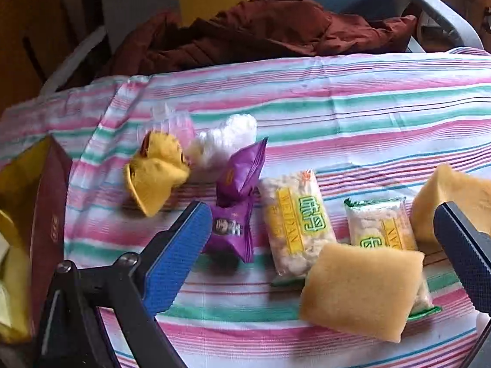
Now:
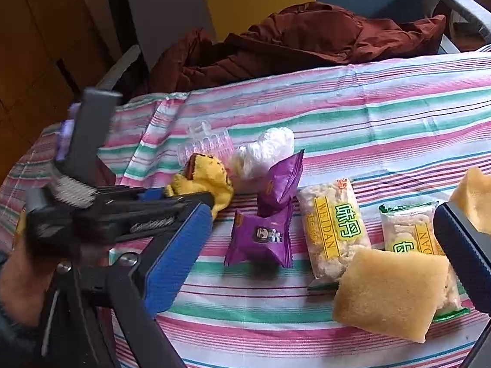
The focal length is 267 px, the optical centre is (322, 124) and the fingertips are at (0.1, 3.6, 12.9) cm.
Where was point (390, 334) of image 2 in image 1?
[361, 333]
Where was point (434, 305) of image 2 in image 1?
[409, 304]
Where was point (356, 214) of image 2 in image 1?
[321, 207]
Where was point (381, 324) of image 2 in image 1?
[353, 323]
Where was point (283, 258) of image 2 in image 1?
[244, 252]
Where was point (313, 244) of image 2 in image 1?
[276, 237]
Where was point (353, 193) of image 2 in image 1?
[317, 186]
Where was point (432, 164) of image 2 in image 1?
[399, 160]
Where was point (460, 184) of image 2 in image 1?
[428, 180]
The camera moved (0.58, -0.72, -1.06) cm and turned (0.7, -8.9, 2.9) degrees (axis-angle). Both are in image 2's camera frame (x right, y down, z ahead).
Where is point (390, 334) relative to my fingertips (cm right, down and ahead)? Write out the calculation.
Match in image 1: (361, 333)
Lens distortion: too large to triangulate
Depth by eye ~ 11.8 cm
Right of the camera ~ 4.1 cm
Down from the camera ~ 12.5 cm
From the fingertips = (right, down, depth) - fingertips = (4.1, 12.5, 11.8) - (0.1, 3.6, 12.9) = (4.0, 8.9, -1.1) cm
If I closed now, would that point be between the fingertips? no
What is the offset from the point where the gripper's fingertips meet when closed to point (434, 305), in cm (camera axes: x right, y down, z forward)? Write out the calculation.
Match in image 1: (409, 304)
Lens distortion: too large to triangulate
Depth by eye ~ 11.7 cm
Right of the camera ~ 6.4 cm
Down from the camera ~ 10.4 cm
From the fingertips = (right, down, depth) - fingertips = (6.4, 10.4, 11.7) - (0.1, 3.6, 12.9) = (6.3, 6.8, -1.2) cm
If I closed now, would that point be between the fingertips? no
